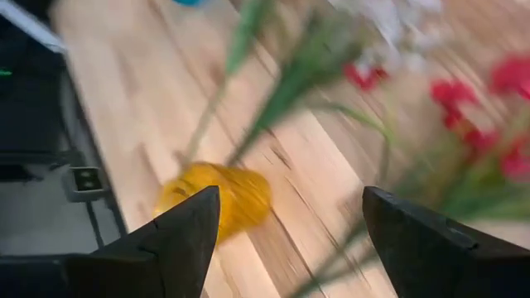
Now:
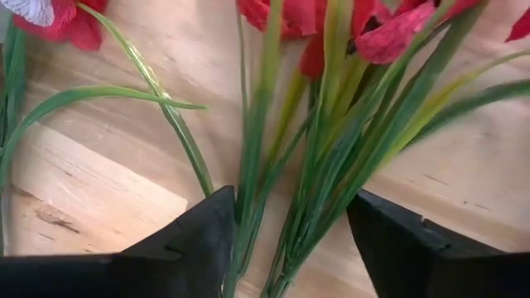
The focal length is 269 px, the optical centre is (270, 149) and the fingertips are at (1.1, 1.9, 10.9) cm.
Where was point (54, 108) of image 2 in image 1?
[323, 106]
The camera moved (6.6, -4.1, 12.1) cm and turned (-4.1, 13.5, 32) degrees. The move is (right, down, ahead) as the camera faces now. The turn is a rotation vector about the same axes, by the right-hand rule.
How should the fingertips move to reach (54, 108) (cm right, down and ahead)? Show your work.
Same point in image 1: (323, 106)
Lens distortion: small
With the camera's turn undone = (323, 106) rotated by (4.1, -13.5, -32) degrees = (226, 83)
Shift in x = 226 - 54 = 172 px
Pixels from centre = 226 - 270 = -44 px
Depth = (focal length * move right - pixels from centre * move ahead) / shift = (269 * 6.6 - (-44) * 12.1) / 172 = (1775.4 - (-532.4)) / 172 = 2307.8 / 172 = 13.4 cm
Right of the camera ≈ -10.9 cm
Down from the camera ≈ -2.1 cm
From the fingertips = (right, down, depth) - fingertips = (-10.9, -2.1, 13.4) - (1.1, 1.9, 10.9) = (-12.0, -4.0, 2.5) cm
Is that point where the fingertips would close? no
